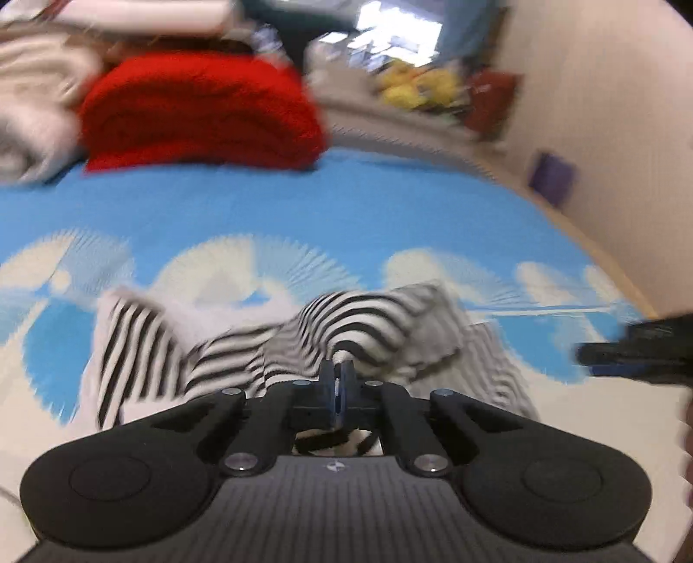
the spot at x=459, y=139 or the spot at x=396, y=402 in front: the spot at x=396, y=402
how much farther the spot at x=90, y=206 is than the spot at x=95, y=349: 193 millimeters
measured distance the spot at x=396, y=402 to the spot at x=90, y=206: 621 millimeters
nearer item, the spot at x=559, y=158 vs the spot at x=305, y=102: the spot at x=305, y=102
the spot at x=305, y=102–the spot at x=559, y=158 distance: 1138 millimeters
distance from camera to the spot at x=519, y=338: 442 millimeters
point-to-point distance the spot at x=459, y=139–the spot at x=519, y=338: 1108 millimeters
